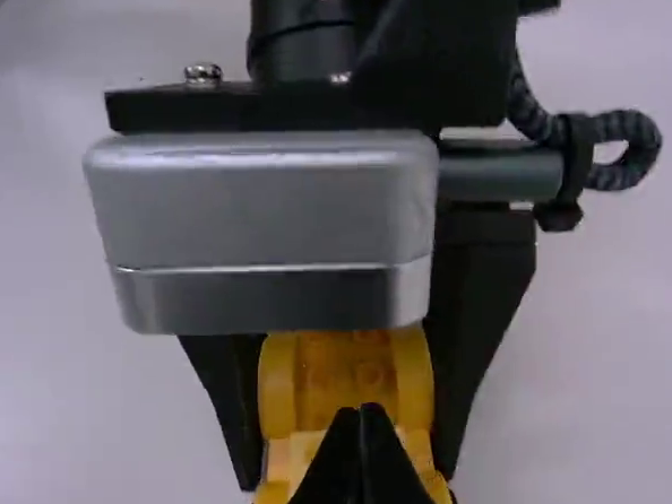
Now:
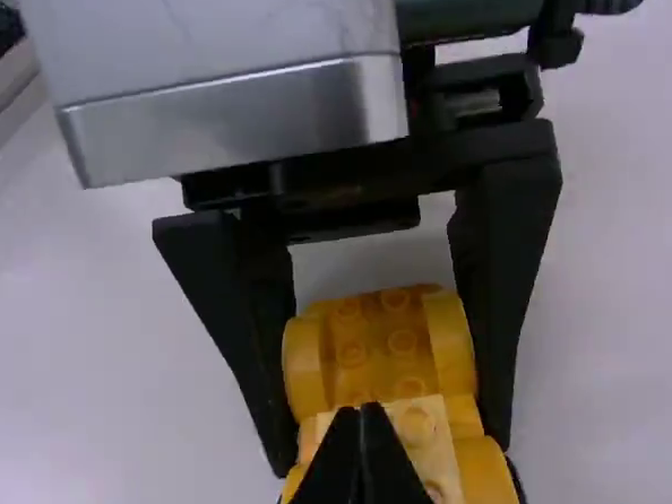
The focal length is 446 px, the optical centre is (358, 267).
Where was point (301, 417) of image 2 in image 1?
[269, 437]
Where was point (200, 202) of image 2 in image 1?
moved
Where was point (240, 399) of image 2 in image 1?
[206, 399]
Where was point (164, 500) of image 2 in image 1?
[126, 492]
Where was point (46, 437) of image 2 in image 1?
[3, 417]
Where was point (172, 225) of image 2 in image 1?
moved
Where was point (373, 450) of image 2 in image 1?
on the gripper
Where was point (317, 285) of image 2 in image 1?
hidden
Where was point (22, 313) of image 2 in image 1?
out of view
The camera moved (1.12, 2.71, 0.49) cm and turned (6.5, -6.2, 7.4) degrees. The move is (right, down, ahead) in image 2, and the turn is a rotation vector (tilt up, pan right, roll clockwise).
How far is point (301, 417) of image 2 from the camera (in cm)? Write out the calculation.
Same point in image 1: (269, 437)
Lens distortion: small
With the camera's turn undone = (269, 437) rotated by (-6.5, 6.2, -7.4) degrees = (342, 503)
Disparity in y = 503 - 417 = 86 px
Pixels from centre = 503 - 267 = 236 px
Depth = (focal length · move down - pixels from centre · move ahead) / disparity = (446 · 2.71 - 236 · 0.49) / 86 = (1208.66 - 115.64) / 86 = 1093.02 / 86 = 12.7 cm
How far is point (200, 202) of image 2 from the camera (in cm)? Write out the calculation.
Same point in image 1: it moved, so can't triangulate
Estimated depth ≈ 11.3 cm
